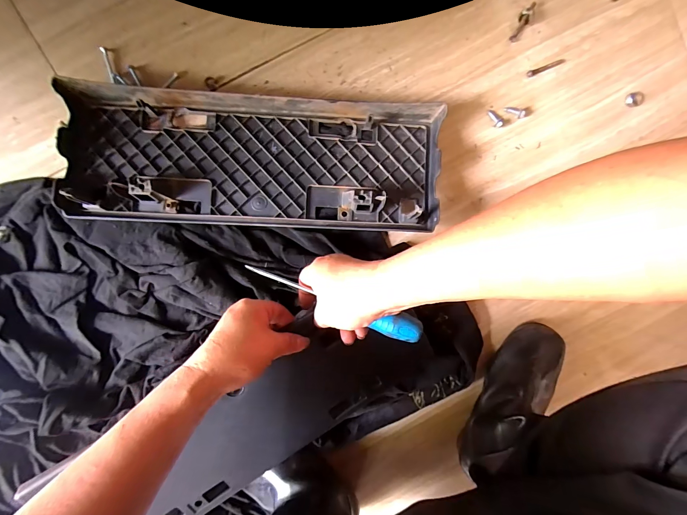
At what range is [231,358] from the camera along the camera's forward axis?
274mm

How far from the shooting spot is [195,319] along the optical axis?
16.34 inches

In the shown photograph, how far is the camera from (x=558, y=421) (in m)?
0.297

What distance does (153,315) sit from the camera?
415 mm

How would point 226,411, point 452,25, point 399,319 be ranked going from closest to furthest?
point 399,319 → point 226,411 → point 452,25

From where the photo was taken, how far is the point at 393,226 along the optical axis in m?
0.417

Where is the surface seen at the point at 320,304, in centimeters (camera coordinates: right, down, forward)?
(-2.3, 4.6, 30.4)

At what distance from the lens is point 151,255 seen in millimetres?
388

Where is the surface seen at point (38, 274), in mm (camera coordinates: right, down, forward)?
(-386, 22, 394)

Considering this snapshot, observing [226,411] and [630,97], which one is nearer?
[226,411]

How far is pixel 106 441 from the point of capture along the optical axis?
0.231 meters

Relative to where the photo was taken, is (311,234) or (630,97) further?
(630,97)

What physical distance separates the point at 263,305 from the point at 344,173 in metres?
0.201

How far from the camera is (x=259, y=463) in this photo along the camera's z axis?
381 mm

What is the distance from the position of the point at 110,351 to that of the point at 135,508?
252 millimetres

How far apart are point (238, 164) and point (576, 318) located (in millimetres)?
547

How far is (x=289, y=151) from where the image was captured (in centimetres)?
41.0

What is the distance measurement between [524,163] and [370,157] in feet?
0.766

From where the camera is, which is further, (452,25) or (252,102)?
(452,25)

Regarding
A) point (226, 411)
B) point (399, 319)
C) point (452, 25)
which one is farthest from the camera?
point (452, 25)

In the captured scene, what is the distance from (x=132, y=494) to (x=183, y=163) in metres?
0.344

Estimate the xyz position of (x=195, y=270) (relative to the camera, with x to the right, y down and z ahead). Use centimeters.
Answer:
(-17.9, 1.6, 37.7)

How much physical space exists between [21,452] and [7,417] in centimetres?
8.1
